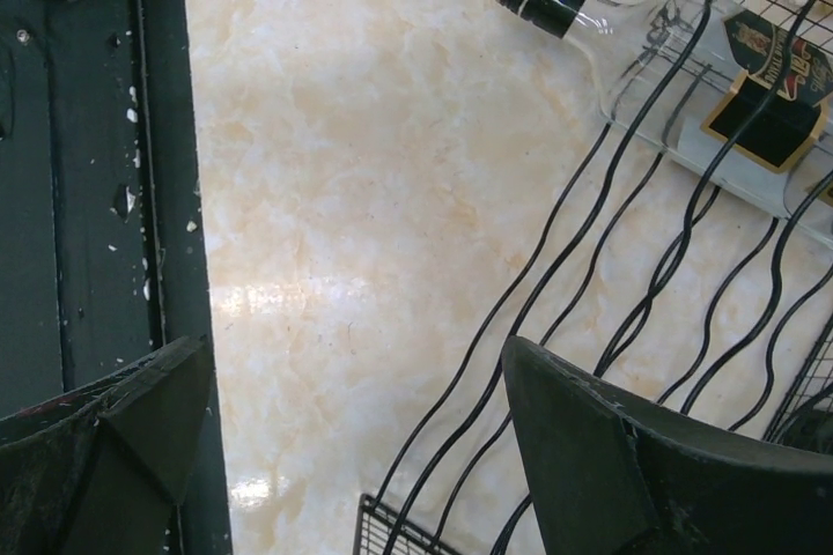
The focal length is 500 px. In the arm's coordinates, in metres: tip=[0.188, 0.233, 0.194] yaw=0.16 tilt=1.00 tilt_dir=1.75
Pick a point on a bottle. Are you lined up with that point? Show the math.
Bottle: at (633, 35)
Where the gripper would land, going straight down: (364, 348)
Gap right in the image ≈ 0.151 m
Gap up in the image ≈ 0.175 m
Image right, in the arm's axes = (cos(yaw), sin(yaw)) = (cos(0.16), sin(0.16)) = (0.987, 0.159)
Image up, in the arm's axes = (-sin(yaw), cos(yaw)) = (-0.159, 0.987)
Move = gap right × image right + gap up × image up = 0.151 × (0.987, 0.159) + 0.175 × (-0.159, 0.987) = (0.121, 0.197) m
Goal = tip + move = (0.188, 0.233) + (0.121, 0.197) = (0.309, 0.430) m
Distance to move = √(0.121² + 0.197²) = 0.231 m
Lined up (within 0.02 m)? 0.231 ≥ 0.02, so no
